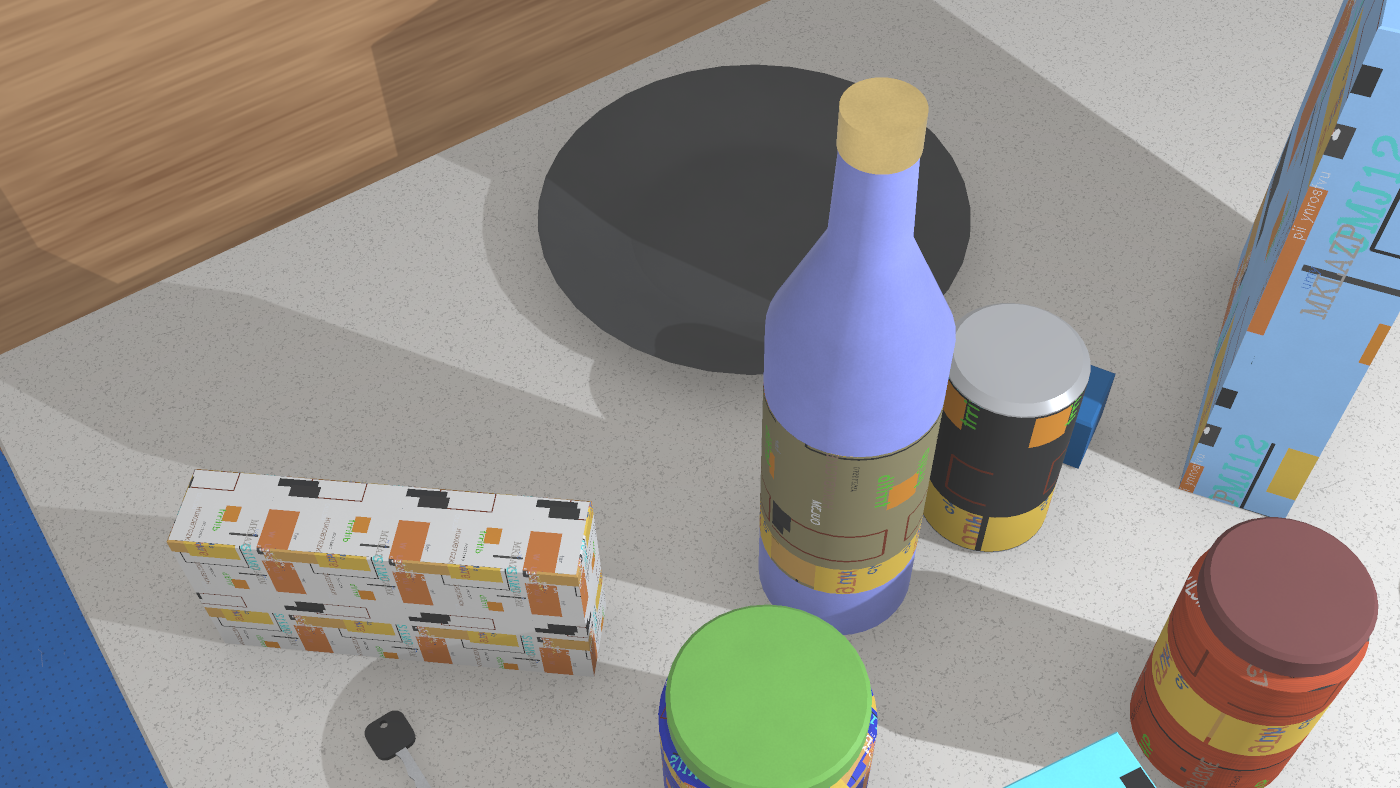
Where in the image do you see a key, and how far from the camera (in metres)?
(395, 743), 0.673 metres

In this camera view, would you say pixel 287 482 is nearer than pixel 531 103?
Yes

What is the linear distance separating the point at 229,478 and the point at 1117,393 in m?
0.462

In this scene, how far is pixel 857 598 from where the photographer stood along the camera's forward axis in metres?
0.679

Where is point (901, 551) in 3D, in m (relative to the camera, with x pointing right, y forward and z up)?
(0.092, 0.663, -0.072)

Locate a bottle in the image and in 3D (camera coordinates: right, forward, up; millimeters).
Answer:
[855, 380], at (59, 554, 5)

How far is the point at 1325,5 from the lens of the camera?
3.255 ft

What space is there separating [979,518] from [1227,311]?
0.219m

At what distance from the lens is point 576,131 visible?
0.894 meters

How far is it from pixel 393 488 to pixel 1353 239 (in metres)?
0.420

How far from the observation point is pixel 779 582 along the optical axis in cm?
69.3

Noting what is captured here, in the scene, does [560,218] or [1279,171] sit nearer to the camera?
[1279,171]

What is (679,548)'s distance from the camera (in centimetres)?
73.8

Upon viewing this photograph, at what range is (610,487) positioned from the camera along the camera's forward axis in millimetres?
761

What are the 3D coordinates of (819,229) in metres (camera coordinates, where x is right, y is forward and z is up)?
(0.071, 0.866, 0.098)

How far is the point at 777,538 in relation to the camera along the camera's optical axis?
666 mm

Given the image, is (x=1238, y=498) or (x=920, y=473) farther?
(x=1238, y=498)

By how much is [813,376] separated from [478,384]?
0.970 ft

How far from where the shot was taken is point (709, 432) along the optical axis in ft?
2.565
